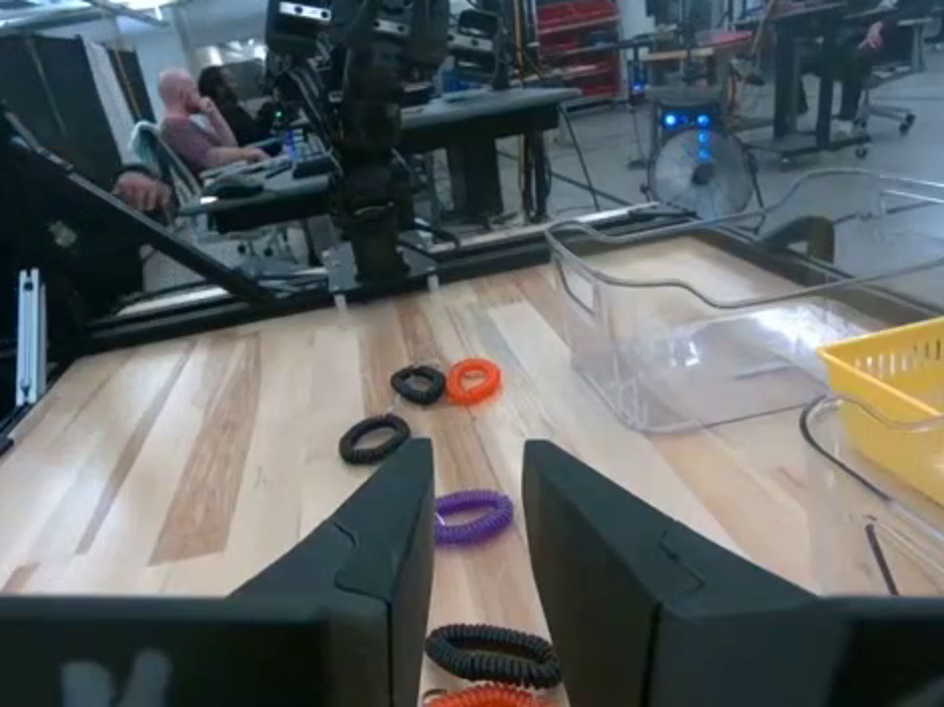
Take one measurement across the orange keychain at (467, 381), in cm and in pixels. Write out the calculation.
Physical size ≈ 4.0 cm
Opposite edges: (447, 381), (500, 381)
Size in pixels = 500 − 447 = 53 px
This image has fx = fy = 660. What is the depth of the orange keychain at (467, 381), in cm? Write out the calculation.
Depth = focal length × physical size ÷ size in pixels = 660 × 4.0 ÷ 53 = 49.8 cm
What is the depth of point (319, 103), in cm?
63.4
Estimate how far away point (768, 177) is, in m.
3.54
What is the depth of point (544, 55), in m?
3.94
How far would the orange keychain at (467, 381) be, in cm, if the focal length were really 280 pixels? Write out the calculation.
Depth = focal length × physical size ÷ size in pixels = 280 × 4.0 ÷ 53 = 21.1 cm
